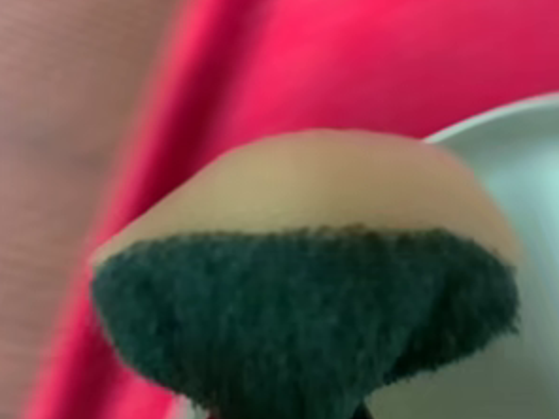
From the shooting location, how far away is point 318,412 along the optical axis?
68mm

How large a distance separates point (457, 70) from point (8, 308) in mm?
104

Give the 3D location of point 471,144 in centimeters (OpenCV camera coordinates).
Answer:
(4.2, -1.4, 13.2)

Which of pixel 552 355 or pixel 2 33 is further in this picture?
pixel 552 355

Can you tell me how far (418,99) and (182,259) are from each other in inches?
3.25

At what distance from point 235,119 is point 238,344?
67 millimetres

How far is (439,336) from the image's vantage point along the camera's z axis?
72 mm

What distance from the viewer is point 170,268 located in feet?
0.21

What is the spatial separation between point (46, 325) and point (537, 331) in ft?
0.34

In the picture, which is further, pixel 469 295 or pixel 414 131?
pixel 414 131

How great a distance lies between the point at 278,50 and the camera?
0.12 m

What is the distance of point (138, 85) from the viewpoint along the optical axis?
0.394 ft

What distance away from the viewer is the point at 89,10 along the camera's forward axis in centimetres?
11.7

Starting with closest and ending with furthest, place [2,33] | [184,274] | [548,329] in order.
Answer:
[184,274] → [2,33] → [548,329]

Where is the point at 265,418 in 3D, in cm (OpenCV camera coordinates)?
(-0.1, 2.3, 6.8)

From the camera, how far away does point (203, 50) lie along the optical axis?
0.399 ft

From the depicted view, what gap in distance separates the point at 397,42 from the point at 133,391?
9.0 cm

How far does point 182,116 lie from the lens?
0.399 feet

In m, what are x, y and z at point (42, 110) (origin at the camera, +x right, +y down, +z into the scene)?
(-0.045, -0.019, 0.117)

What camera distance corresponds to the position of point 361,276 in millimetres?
64

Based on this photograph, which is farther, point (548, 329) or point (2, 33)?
point (548, 329)

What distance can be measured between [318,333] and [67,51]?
81 mm

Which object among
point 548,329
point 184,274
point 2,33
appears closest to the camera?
point 184,274
